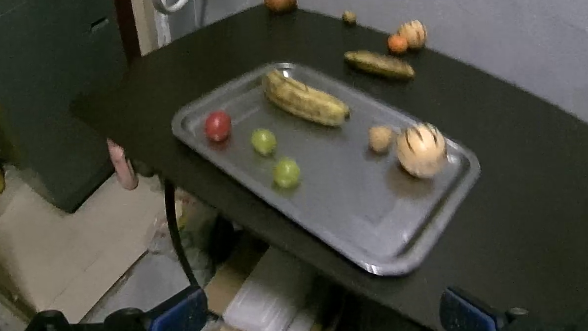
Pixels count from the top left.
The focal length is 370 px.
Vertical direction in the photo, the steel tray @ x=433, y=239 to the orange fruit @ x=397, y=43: up.
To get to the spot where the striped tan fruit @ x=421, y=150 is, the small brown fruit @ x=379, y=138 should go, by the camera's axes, 3.4 centimetres right, 1.8 centimetres down and 4.2 centimetres back.
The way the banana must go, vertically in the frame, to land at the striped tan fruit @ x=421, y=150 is down.
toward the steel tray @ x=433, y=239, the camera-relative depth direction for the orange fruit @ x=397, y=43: closer
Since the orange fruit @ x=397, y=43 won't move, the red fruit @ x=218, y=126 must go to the right in the image to meet it.
